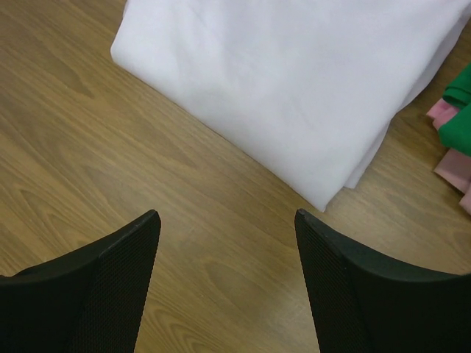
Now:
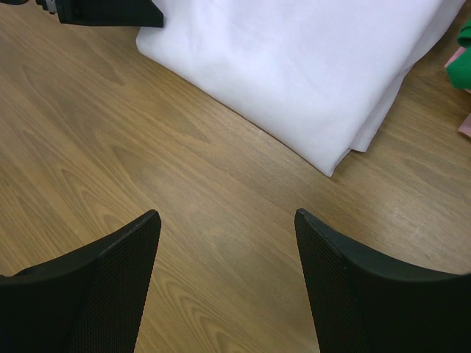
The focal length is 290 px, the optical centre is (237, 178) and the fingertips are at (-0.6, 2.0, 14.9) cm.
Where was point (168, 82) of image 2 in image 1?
[148, 100]
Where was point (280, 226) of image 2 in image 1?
[272, 255]
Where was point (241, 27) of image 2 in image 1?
[236, 56]
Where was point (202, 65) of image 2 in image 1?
[192, 91]
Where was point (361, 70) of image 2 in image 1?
[357, 116]
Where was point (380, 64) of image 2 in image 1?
[375, 111]
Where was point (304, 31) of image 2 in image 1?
[302, 68]
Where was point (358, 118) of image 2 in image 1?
[352, 161]
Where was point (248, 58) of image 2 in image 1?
[244, 90]
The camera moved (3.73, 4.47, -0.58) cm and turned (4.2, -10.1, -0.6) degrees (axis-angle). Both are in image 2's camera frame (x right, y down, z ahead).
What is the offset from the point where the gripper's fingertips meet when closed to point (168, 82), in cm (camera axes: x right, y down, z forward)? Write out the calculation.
Match in image 1: (148, 100)
Lens distortion: small
With the camera's turn undone = (148, 100) rotated by (-4.2, 10.1, 0.6) degrees = (203, 124)
Shift in y = 124 - 82 = 42 px
Pixels from centre = 124 - 178 = -54 px
Depth = (focal length * move down - pixels from centre * move ahead) / shift = (290 * 4.47 - (-54) * (-0.58)) / 42 = (1296.3 - 31.32) / 42 = 1264.98 / 42 = 30.1 cm
Right of the camera = (x - centre x) * depth / focal length = (168 - 237) * 30.1 / 290 = -7.2 cm
Down from the camera = (y - centre y) * depth / focal length = (82 - 178) * 30.1 / 290 = -10.0 cm
Offset = (right, down, depth) - fingertips = (-7.2, -10.0, 30.1) - (-0.6, 2.0, 14.9) = (-6.6, -12.0, 15.2) cm
Between the fingers? no
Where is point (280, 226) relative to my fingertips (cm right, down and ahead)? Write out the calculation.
Match in image 1: (272, 255)
Lens distortion: small
With the camera's turn undone = (272, 255) rotated by (-4.2, 10.1, 0.6) degrees = (326, 282)
Shift in y = 282 - 226 = 56 px
Pixels from centre = 282 - 178 = 104 px
Depth = (focal length * move down - pixels from centre * move ahead) / shift = (290 * 4.47 - 104 * (-0.58)) / 56 = (1296.3 - (-60.32)) / 56 = 1356.62 / 56 = 24.2 cm
Right of the camera = (x - centre x) * depth / focal length = (280 - 237) * 24.2 / 290 = 3.6 cm
Down from the camera = (y - centre y) * depth / focal length = (226 - 178) * 24.2 / 290 = 4.0 cm
Offset = (right, down, depth) - fingertips = (3.6, 4.0, 24.2) - (-0.6, 2.0, 14.9) = (4.2, 2.0, 9.3) cm
Between the fingers? no
